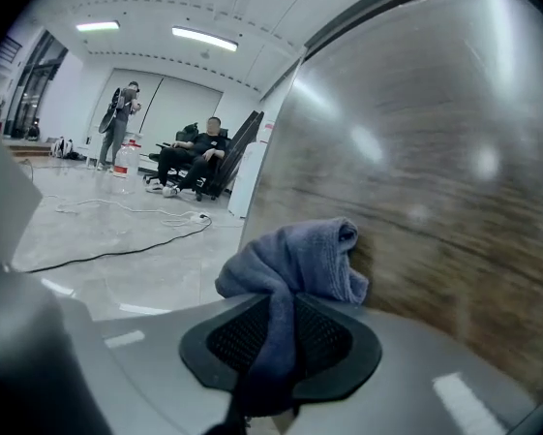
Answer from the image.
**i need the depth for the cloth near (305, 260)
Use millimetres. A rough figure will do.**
97 mm

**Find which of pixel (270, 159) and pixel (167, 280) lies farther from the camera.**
Pixel (167, 280)

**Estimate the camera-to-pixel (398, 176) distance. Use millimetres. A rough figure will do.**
59 mm

